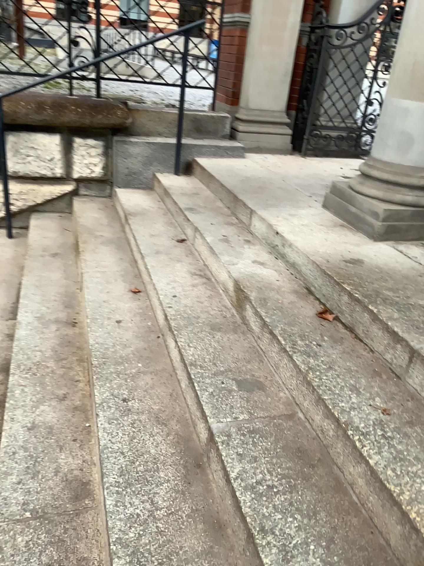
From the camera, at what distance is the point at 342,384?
1524mm

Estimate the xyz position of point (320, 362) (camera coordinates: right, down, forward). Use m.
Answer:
(0.38, 0.30, 1.62)

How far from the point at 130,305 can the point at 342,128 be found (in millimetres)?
3137

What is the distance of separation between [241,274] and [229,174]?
1429 mm

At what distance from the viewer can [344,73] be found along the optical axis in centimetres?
433

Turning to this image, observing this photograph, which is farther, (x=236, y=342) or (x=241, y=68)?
(x=241, y=68)

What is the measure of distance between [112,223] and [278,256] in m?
1.52

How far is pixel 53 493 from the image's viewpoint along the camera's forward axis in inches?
60.3

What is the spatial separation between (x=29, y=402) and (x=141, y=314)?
2.21ft

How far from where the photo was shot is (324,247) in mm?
2283

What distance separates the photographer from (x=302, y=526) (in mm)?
1204

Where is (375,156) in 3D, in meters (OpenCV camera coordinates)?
(0.87, -0.63, 2.49)

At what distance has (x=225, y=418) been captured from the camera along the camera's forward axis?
1529 millimetres

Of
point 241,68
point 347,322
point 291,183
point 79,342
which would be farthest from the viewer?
point 241,68

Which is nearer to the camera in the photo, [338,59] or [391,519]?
[391,519]

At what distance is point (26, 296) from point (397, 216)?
2087 millimetres

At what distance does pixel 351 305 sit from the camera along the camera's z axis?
185 centimetres

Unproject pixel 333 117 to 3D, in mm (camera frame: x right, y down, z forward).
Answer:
(1163, -1516, 4465)

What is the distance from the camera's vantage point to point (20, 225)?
3885 millimetres

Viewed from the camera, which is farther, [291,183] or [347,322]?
[291,183]

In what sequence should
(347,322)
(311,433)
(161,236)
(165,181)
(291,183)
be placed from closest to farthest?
(311,433) < (347,322) < (161,236) < (291,183) < (165,181)

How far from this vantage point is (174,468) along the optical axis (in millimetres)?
1495

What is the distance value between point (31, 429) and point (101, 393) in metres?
0.29
